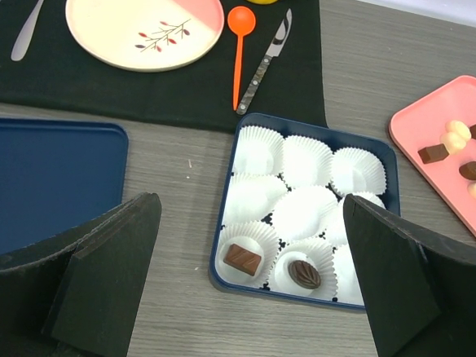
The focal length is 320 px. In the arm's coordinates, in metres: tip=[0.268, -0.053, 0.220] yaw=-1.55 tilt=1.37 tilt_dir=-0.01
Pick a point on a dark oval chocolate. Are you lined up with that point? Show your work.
Dark oval chocolate: pixel (305, 275)
Spot straight below the gripper: (216, 273)
Offset right in the image ≈ 0.089 m
Offset up in the image ≈ -0.002 m
Image right, in the arm's axes = (cos(yaw), sin(yaw)) = (cos(-1.55), sin(-1.55)) = (0.021, -1.000)
Image up, in the arm's axes = (-sin(yaw), cos(yaw)) = (1.000, 0.021)
Move = offset right × image right + offset up × image up = 0.089 × (0.021, -1.000) + (-0.002) × (1.000, 0.021) = (0.000, -0.089) m
Target = tip + move = (0.268, -0.053) + (0.000, -0.089) = (0.268, -0.142) m
Length of the move = √(0.000² + (-0.089)²) = 0.089 m
Lined up (within 0.02 m)? 0.089 ≥ 0.02, so no
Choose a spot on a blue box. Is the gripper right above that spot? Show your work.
Blue box: pixel (334, 138)
Spot straight below the gripper: (216, 273)
Offset right in the image ≈ 0.127 m
Offset up in the image ≈ 0.148 m
Image right, in the arm's axes = (cos(yaw), sin(yaw)) = (cos(-1.55), sin(-1.55)) = (0.021, -1.000)
Image up, in the arm's axes = (-sin(yaw), cos(yaw)) = (1.000, 0.021)
Move = offset right × image right + offset up × image up = 0.127 × (0.021, -1.000) + 0.148 × (1.000, 0.021) = (0.151, -0.124) m
Target = tip + move = (0.268, -0.053) + (0.151, -0.124) = (0.419, -0.177) m
Length of the move = √(0.151² + (-0.124)²) = 0.195 m
Lined up (within 0.02 m)? 0.195 ≥ 0.02, so no
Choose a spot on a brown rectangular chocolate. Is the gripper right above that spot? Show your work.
Brown rectangular chocolate: pixel (240, 258)
Spot straight below the gripper: (216, 273)
Offset right in the image ≈ 0.022 m
Offset up in the image ≈ 0.013 m
Image right, in the arm's axes = (cos(yaw), sin(yaw)) = (cos(-1.55), sin(-1.55)) = (0.021, -1.000)
Image up, in the arm's axes = (-sin(yaw), cos(yaw)) = (1.000, 0.021)
Move = offset right × image right + offset up × image up = 0.022 × (0.021, -1.000) + 0.013 × (1.000, 0.021) = (0.013, -0.022) m
Target = tip + move = (0.268, -0.053) + (0.013, -0.022) = (0.281, -0.075) m
Length of the move = √(0.013² + (-0.022)²) = 0.026 m
Lined up (within 0.02 m)? 0.026 ≥ 0.02, so no
